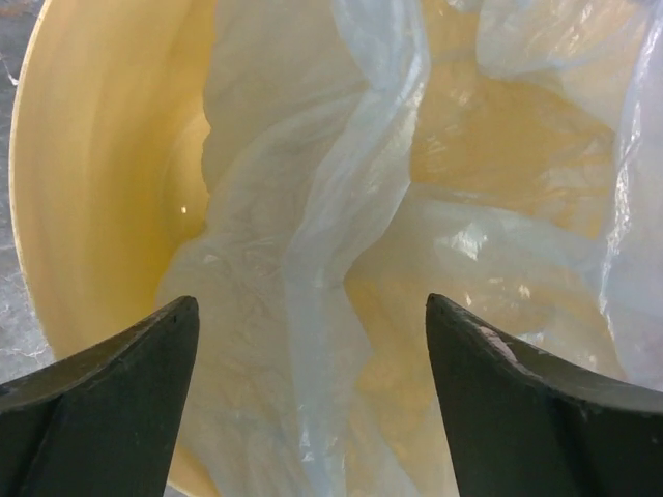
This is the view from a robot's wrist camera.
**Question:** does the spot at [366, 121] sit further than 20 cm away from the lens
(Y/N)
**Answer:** N

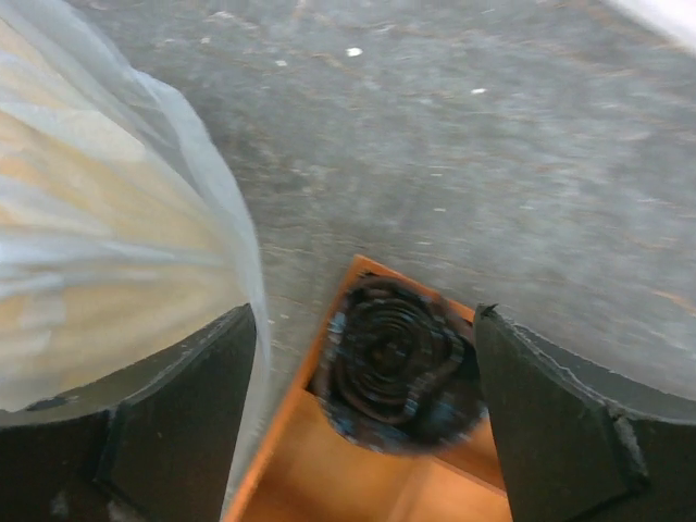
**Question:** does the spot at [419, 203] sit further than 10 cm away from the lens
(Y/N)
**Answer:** Y

